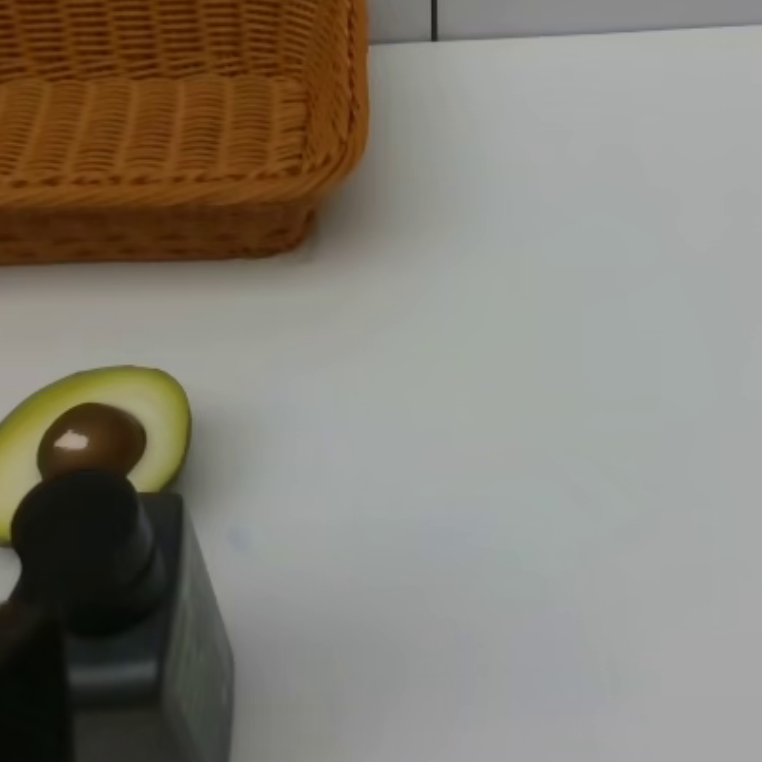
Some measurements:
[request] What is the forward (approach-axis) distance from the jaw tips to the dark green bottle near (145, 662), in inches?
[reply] 5.9
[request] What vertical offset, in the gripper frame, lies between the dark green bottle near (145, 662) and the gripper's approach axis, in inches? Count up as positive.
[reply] -4.4
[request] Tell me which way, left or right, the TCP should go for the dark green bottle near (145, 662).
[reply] left
